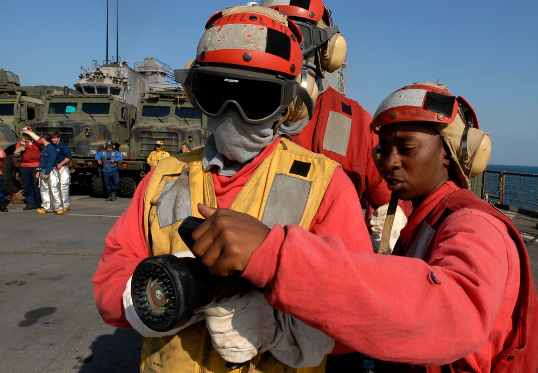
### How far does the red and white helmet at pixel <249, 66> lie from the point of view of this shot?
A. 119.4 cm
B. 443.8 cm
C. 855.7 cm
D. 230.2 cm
A

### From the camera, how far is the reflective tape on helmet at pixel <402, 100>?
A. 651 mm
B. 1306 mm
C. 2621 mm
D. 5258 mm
B

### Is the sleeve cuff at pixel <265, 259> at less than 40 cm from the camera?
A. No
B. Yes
A

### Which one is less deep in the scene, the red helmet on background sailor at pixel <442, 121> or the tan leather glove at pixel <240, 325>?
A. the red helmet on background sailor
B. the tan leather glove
B

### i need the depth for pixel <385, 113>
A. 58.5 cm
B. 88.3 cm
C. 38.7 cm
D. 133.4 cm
D

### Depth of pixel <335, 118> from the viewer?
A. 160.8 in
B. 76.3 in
B

